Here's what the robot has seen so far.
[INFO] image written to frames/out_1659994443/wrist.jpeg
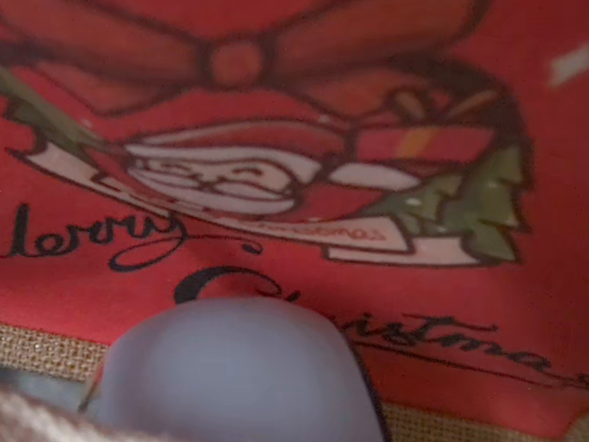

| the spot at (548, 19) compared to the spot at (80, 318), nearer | the spot at (548, 19) |
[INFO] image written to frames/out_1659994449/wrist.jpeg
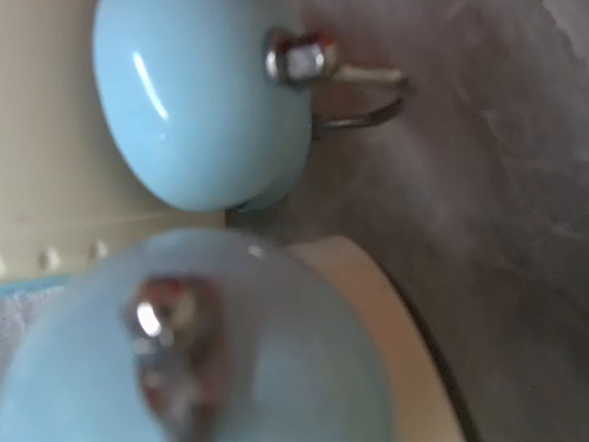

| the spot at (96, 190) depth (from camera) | 7 cm |
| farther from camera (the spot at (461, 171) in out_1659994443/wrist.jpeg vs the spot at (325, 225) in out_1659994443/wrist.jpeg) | the spot at (325, 225) in out_1659994443/wrist.jpeg |
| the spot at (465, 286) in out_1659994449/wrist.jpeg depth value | 13 cm |
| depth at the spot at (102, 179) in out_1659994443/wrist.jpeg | 11 cm |
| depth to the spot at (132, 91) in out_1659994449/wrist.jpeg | 6 cm |
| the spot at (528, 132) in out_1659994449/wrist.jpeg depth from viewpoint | 13 cm |
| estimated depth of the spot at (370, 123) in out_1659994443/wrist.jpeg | 8 cm |
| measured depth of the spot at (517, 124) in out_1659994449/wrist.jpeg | 13 cm |
